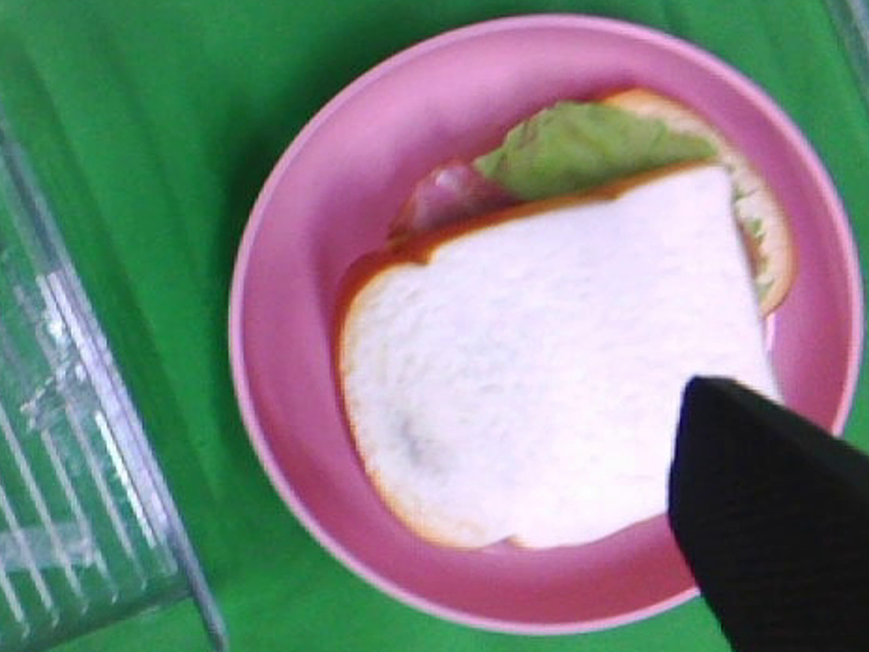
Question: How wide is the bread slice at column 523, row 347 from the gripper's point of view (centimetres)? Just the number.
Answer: 13.2

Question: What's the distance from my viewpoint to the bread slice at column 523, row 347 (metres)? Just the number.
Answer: 0.285

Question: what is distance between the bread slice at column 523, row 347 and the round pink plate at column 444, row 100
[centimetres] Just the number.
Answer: 8.8

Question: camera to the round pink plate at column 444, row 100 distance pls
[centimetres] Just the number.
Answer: 31.8

